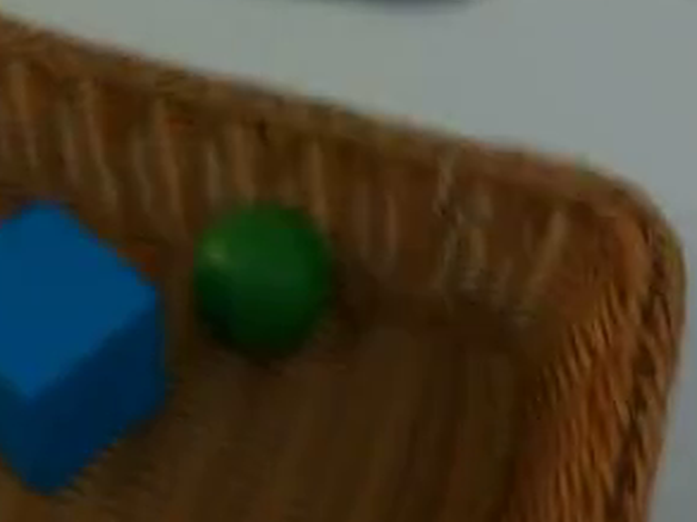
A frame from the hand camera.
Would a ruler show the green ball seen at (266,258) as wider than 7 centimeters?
no
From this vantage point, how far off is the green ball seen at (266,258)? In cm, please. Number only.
42.9
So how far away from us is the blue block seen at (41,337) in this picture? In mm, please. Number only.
391
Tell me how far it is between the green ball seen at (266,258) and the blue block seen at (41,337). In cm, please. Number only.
7.8
